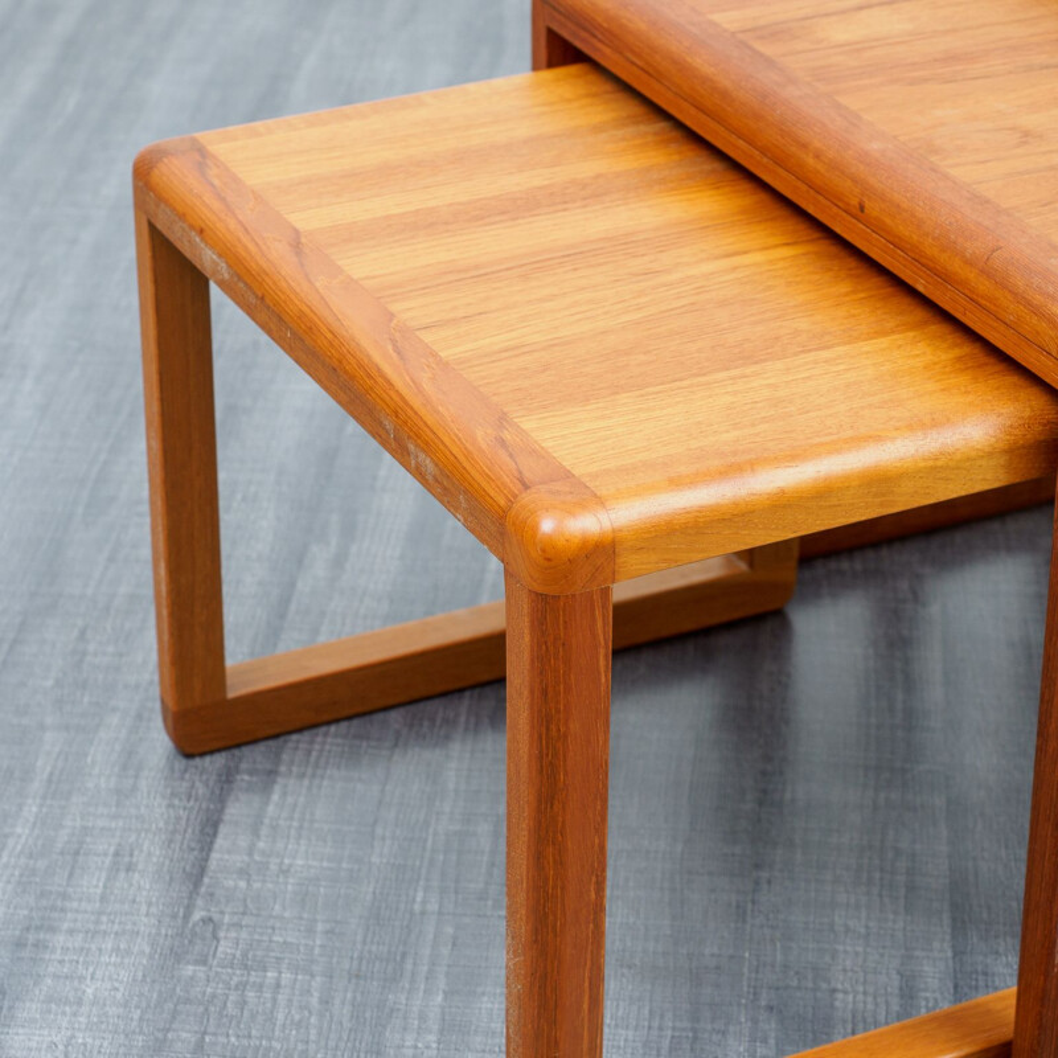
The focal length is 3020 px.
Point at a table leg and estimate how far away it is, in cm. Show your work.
Pixel: (180, 472)
Endpoints: (140, 214), (196, 702)
Size in the image = √((196 - 140)² + (702 - 214)²) = 491 px
True size ≈ 30.0 cm
Distance from the camera = focal length × true size / size in the image = 3020 × 30.0 / 491 = 184.5 cm
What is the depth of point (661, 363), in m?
1.527
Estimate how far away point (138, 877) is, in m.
1.836
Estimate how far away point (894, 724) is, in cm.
197.5
